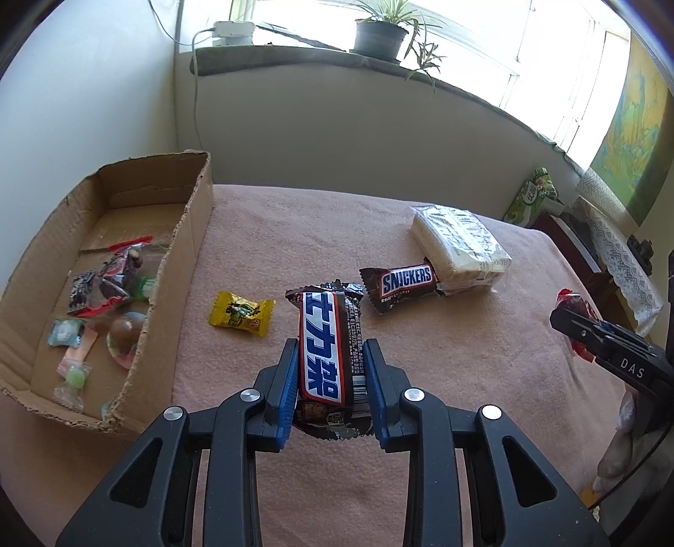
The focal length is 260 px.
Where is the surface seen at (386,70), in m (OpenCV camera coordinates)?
(0.133, -0.519, 0.479)

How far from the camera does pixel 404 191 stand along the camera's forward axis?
0.757 metres

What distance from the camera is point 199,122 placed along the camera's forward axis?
51.5 centimetres

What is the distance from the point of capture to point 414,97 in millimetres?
536

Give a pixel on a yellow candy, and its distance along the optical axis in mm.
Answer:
[241, 314], 176 mm

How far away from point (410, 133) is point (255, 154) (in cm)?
42.6

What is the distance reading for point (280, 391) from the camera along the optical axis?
0.258 ft

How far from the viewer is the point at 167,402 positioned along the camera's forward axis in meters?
0.122

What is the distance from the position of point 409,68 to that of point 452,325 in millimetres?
649

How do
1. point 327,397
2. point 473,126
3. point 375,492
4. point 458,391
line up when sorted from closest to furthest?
point 327,397
point 375,492
point 458,391
point 473,126

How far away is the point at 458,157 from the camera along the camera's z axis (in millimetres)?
678

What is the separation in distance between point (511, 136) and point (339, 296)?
907 mm

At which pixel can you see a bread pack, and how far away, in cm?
[459,248], 22.3 cm

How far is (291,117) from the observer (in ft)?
1.814

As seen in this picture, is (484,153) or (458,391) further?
(484,153)

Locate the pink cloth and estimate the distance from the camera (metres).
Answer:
(295, 227), 0.258 metres

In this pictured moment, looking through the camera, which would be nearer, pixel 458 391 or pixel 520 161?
pixel 458 391

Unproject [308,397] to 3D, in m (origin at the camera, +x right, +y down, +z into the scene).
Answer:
(-0.009, 0.044, 0.091)

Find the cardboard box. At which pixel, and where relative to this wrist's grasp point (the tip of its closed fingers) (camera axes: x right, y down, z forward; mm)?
(198, 211), offset (-112, -93, 62)

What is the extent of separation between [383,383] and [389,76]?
27.20 inches

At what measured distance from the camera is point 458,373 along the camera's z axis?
183 mm
